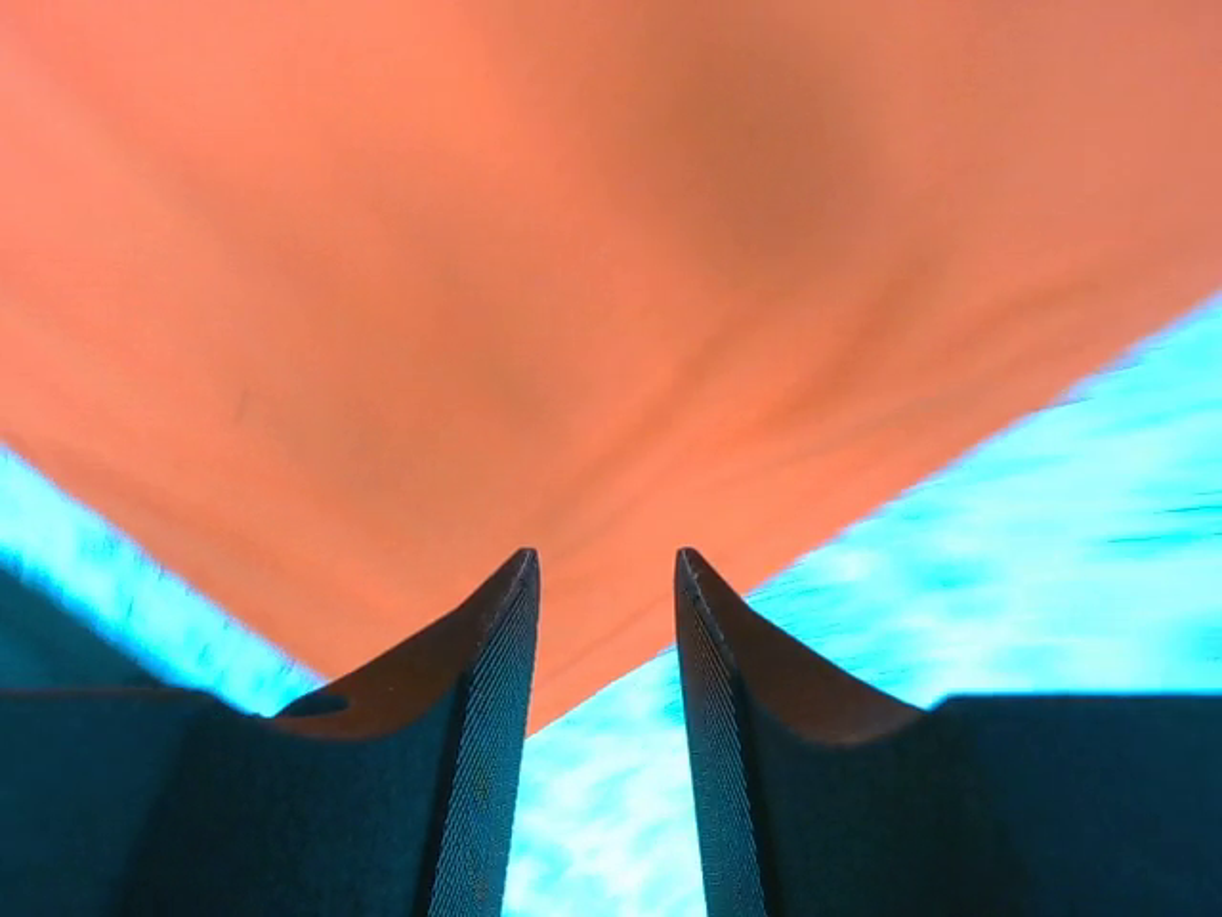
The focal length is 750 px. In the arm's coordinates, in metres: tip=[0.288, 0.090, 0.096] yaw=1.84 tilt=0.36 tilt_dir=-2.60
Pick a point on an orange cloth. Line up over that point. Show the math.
Orange cloth: at (392, 295)
Where the gripper would land: (639, 376)
Gap right in the image ≈ -0.074 m
Gap up in the image ≈ 0.024 m
Image right, in the arm's axes = (cos(yaw), sin(yaw)) = (cos(1.84), sin(1.84)) = (-0.266, 0.964)
Image up, in the arm's axes = (-sin(yaw), cos(yaw)) = (-0.964, -0.266)
Move = gap right × image right + gap up × image up = -0.074 × (-0.266, 0.964) + 0.024 × (-0.964, -0.266) = (-0.003, -0.078) m
Goal = tip + move = (0.288, 0.090) + (-0.003, -0.078) = (0.285, 0.012) m
Length of the move = √((-0.003)² + (-0.078)²) = 0.078 m
Lined up already (within 0.02 m)? 0.078 ≥ 0.02, so no
